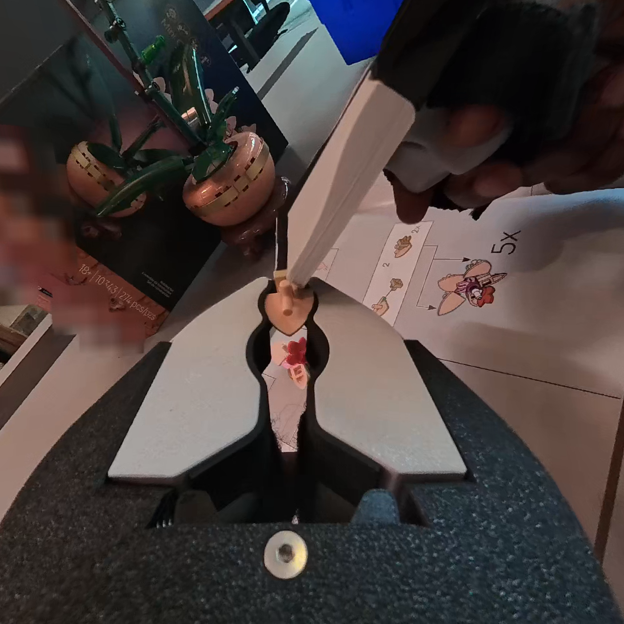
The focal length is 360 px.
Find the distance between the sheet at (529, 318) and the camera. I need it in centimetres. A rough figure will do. 15 centimetres
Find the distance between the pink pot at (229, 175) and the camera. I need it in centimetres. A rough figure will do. 26 centimetres
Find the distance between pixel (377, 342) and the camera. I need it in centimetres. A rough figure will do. 10 centimetres
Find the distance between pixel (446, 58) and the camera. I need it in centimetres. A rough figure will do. 9 centimetres
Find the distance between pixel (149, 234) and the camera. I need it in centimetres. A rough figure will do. 31 centimetres
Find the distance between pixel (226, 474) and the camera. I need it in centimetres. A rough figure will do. 7 centimetres
